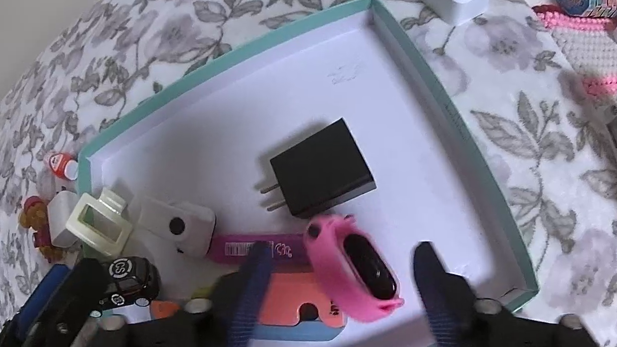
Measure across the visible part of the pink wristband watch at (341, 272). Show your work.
Physical size ≈ 3.6 cm
Edges: (320, 286), (376, 250)
Apparent size = √((376 − 320)² + (286 − 250)²) = 67 px
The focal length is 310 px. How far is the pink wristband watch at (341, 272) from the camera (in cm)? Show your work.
Distance = focal length × physical size ÷ apparent size = 310 × 3.6 ÷ 67 = 16.7 cm
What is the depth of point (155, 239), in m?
0.203
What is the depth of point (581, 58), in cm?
21.5
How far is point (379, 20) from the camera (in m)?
0.216
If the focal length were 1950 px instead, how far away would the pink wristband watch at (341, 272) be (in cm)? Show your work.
Distance = focal length × physical size ÷ apparent size = 1950 × 3.6 ÷ 67 = 104.8 cm
